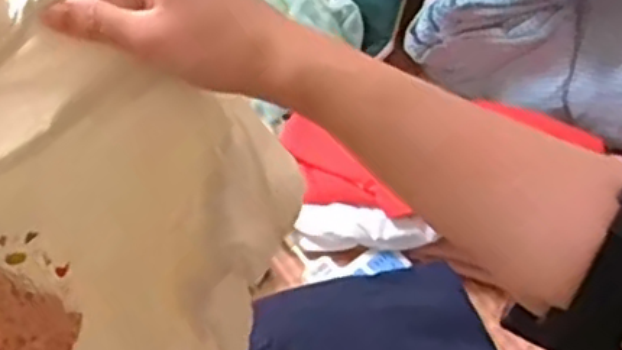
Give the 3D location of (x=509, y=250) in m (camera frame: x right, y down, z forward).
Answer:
(0.075, 0.029, 0.339)

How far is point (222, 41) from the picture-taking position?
0.35 metres

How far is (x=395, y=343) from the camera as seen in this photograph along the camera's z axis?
2.561 ft

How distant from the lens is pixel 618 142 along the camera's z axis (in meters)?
1.13

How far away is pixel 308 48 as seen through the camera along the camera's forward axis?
13.83 inches

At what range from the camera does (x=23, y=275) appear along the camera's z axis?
0.44m

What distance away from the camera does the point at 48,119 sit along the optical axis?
14.98 inches

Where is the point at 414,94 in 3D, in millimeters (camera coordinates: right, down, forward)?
(40, -32, 350)

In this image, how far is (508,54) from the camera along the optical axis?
44.97 inches

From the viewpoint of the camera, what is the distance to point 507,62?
1.15m

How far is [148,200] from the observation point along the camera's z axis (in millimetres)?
480

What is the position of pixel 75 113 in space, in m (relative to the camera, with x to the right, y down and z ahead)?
(-0.113, -0.029, 0.391)
